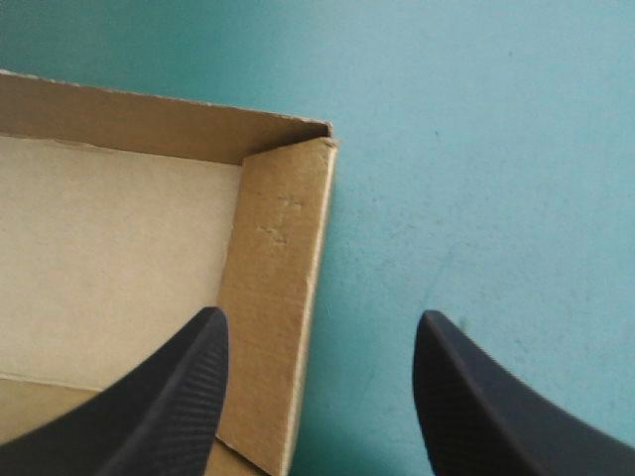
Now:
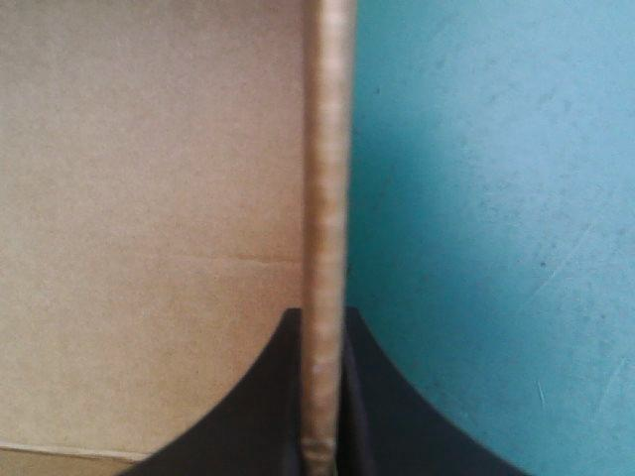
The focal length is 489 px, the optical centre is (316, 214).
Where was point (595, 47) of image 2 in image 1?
[334, 110]
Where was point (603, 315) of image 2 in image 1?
[357, 260]
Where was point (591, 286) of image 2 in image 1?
[349, 244]
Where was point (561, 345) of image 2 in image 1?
[337, 282]
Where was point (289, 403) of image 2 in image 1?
on the gripper
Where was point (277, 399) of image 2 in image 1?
on the gripper
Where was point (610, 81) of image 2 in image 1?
[344, 129]
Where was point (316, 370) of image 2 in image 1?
moved
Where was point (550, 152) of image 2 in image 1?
hidden
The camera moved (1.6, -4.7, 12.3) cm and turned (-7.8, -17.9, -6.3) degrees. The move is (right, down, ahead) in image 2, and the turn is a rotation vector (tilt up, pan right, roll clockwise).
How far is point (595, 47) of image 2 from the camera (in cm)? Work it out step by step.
Match in image 1: (334, 110)
Lens distortion: small
Without the rotation = (334, 110) rotated by (7.8, 17.9, 6.3) degrees = (515, 40)
Shift in x = 515 - 595 = -80 px
Pixels from centre = 515 - 316 = 199 px
Depth = (focal length * move right - pixels from centre * move ahead) / shift = (489 * 1.6 - 199 * 12.3) / (-80) = (782.4 - 2447.7) / (-80) = -1665.3 / (-80) = 20.8 cm
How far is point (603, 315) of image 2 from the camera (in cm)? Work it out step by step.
Match in image 1: (357, 260)
Lens distortion: small
Without the rotation = (357, 260) rotated by (7.8, 17.9, 6.3) degrees = (518, 207)
Shift in y = 207 - 315 = -108 px
Pixels from centre = 207 - 214 = -7 px
Depth = (focal length * move down - pixels from centre * move ahead) / shift = (489 * (-4.7) - (-7) * 12.3) / (-108) = (-2298.3 - (-86.1)) / (-108) = -2212.2 / (-108) = 20.5 cm
